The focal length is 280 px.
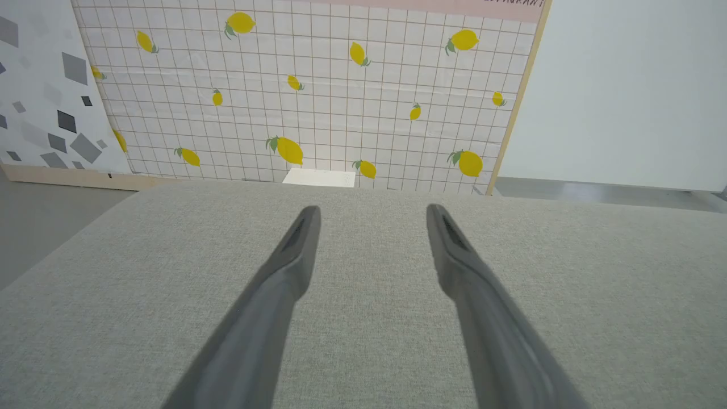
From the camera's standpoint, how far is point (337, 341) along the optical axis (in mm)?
206

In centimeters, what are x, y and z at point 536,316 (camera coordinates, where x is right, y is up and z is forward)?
(14.5, -10.1, 22.5)

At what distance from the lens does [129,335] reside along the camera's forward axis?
0.202 meters

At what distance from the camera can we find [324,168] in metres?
0.949

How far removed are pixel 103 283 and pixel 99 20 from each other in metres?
0.891

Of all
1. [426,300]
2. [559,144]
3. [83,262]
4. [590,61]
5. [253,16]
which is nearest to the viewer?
[426,300]

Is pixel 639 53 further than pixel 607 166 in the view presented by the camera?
No

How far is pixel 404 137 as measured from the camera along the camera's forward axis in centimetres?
88.3

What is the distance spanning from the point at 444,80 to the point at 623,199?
107.2cm

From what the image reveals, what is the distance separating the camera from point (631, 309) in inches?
9.21

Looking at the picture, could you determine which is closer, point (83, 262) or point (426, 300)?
point (426, 300)

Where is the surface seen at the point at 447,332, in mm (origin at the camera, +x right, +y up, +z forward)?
(66, -105, 211)

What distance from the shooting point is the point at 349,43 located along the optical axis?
75.3 cm

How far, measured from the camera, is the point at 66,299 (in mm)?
227

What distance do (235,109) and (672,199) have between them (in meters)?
1.861

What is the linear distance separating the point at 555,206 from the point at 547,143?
2.789ft

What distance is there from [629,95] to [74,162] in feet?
6.693

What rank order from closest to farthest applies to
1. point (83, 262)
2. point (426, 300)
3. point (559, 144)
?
point (426, 300), point (83, 262), point (559, 144)

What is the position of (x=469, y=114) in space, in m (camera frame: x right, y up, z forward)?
(0.325, 0.240, 0.837)

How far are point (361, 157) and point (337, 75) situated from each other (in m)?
0.259

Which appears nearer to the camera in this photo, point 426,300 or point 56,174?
point 426,300

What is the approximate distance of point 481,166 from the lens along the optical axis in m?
0.920

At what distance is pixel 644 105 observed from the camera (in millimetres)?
994
